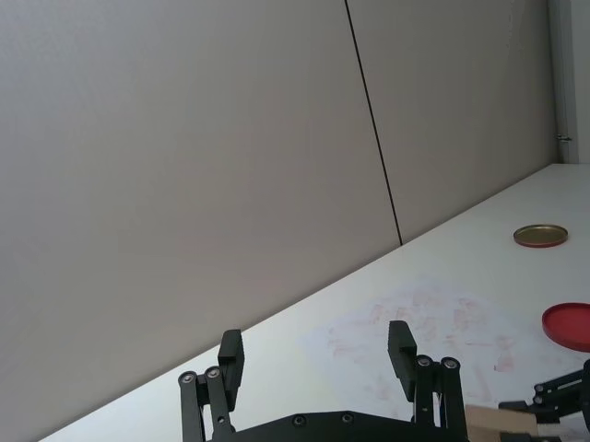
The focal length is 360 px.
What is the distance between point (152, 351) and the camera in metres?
0.45

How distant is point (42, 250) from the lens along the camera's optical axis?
38.1 cm

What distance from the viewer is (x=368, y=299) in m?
0.49

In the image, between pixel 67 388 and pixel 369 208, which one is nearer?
pixel 67 388

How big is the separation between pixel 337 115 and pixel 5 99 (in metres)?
0.39

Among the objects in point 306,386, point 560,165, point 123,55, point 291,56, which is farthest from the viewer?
point 560,165

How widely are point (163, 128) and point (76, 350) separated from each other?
10.69 inches

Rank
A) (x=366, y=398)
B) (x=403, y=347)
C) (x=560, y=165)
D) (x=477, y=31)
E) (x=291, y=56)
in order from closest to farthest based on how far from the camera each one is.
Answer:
(x=403, y=347) < (x=366, y=398) < (x=291, y=56) < (x=477, y=31) < (x=560, y=165)

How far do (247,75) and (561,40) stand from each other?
2.154 ft

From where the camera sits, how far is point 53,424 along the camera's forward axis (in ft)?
1.32

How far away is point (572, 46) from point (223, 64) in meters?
0.69

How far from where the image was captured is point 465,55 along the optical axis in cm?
62.9

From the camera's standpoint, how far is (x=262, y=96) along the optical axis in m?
0.47

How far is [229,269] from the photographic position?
481 mm

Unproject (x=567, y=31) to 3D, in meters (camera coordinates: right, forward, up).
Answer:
(0.523, 0.695, 0.355)

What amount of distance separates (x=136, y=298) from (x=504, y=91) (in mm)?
724

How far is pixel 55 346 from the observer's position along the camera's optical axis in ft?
1.30

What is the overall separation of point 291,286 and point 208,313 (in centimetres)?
12.3

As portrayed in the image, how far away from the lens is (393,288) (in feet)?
1.63

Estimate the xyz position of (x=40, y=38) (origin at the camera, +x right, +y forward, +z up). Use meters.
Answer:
(-0.255, 0.357, 0.176)

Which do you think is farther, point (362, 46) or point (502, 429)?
point (362, 46)

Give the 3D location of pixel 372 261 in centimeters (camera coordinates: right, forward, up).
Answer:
(12.5, 59.5, -7.5)

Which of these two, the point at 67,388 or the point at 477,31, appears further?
the point at 477,31
